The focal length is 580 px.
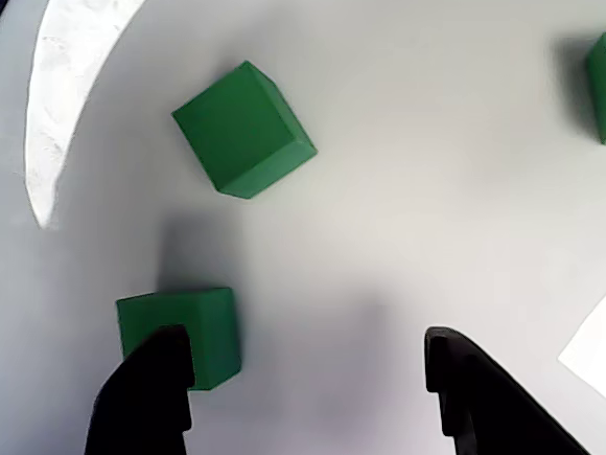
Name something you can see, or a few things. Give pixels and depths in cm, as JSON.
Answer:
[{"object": "cube", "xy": [214, 334], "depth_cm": 13.2}]

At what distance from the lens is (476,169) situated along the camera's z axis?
13.2 cm

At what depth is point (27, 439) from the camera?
158mm

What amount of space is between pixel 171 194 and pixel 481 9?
0.093 metres

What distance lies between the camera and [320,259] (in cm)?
14.2

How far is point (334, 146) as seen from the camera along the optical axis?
0.139m

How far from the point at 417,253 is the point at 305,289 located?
29mm

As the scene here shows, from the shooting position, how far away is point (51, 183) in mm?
154

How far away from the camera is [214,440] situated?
0.477 ft

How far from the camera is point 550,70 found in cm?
12.6

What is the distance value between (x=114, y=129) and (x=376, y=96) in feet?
0.239

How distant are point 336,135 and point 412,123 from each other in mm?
18

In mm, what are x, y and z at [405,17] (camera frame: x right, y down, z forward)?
(25, -52, 132)

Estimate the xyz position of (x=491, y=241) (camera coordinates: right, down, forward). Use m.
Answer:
(0.045, 0.003, 0.132)

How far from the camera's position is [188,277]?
0.486 feet
